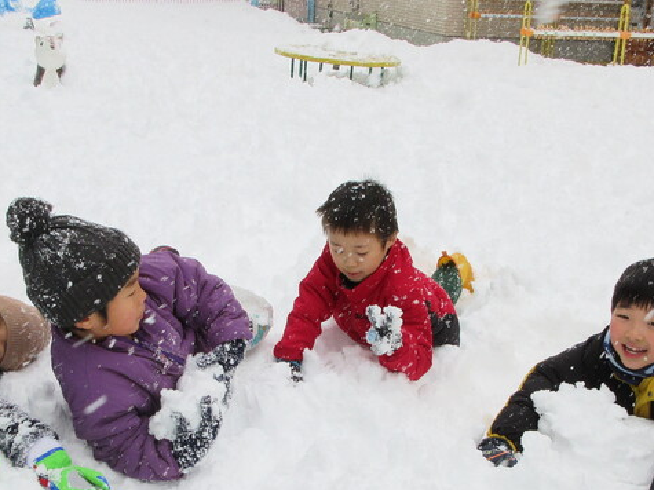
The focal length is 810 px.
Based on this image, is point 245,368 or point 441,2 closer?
point 245,368

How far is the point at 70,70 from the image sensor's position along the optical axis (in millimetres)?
10784

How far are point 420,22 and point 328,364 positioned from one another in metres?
12.9

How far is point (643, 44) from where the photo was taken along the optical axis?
1526 centimetres

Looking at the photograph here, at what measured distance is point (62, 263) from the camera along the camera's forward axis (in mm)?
2560

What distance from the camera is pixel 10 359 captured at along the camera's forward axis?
3.22 meters

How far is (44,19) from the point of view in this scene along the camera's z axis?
16.5 m

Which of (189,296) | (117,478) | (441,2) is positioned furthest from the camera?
(441,2)

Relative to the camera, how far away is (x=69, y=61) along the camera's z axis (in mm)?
11621

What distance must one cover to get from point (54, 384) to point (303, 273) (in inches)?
64.8

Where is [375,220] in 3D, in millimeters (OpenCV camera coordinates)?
(190, -86, 3250)

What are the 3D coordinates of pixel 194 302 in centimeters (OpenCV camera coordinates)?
(-53, 24, 324)

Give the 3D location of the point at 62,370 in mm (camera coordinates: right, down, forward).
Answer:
(-903, 434, 2743)

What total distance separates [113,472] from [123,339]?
0.46m

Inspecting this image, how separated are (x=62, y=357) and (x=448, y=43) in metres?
12.3

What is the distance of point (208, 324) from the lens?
10.6 ft

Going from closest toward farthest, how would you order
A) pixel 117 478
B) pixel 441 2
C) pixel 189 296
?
pixel 117 478, pixel 189 296, pixel 441 2

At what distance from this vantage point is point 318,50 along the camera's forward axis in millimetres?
11500

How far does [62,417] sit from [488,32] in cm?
1304

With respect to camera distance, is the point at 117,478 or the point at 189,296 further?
the point at 189,296

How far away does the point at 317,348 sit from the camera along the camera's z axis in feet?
11.9

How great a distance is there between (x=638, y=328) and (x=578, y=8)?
13796 millimetres
